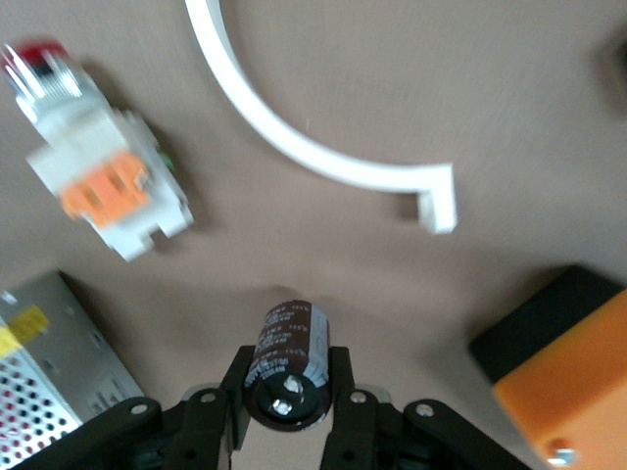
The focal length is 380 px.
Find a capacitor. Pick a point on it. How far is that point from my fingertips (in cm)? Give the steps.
Where the fingertips would meet: at (292, 382), depth ≈ 16.4 cm
Capacitor: at (286, 384), depth ≈ 12.8 cm
Forward = object depth - fingertip depth = 12.8 - 16.4 = -3.6 cm
Right of the fingertips ≈ 0.0 cm
Down from the fingertips ≈ -1.3 cm
Total distance = √(forward² + right² + down²) = √((-3.6)² + 0.0² + (-1.3)²) = 3.8 cm
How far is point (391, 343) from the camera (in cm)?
18.9
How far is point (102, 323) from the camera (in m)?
0.185
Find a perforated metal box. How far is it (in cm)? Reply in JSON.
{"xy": [64, 376], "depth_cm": 15.6}
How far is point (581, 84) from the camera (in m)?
0.158
